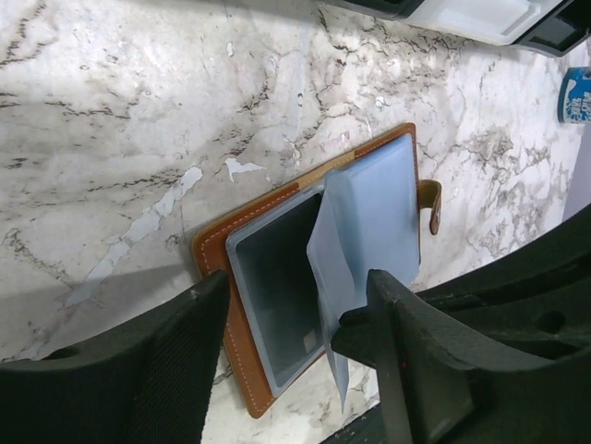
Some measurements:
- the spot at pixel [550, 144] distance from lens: 47 centimeters
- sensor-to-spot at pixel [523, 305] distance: 14 centimeters
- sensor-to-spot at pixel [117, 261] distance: 14 centimeters
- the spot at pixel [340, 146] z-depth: 21 centimeters
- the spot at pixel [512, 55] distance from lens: 33 centimeters
